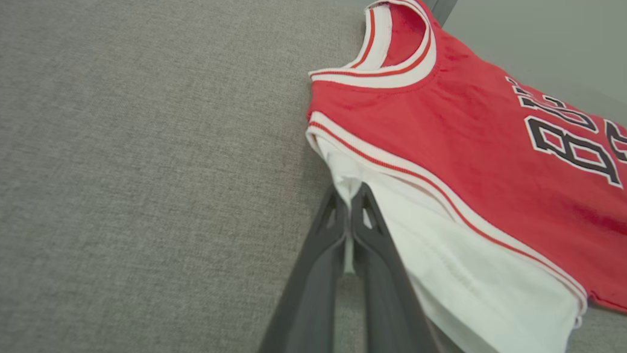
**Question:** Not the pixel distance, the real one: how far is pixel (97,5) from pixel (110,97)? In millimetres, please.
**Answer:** 99 millimetres

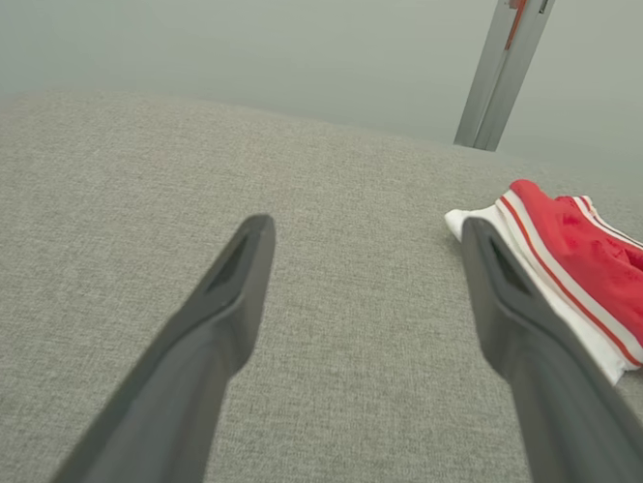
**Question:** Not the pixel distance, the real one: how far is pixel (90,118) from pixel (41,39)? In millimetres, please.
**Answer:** 476 millimetres

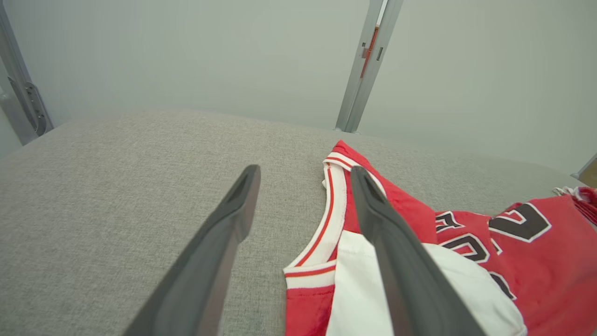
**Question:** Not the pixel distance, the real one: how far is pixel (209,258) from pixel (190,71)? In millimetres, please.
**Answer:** 718 millimetres

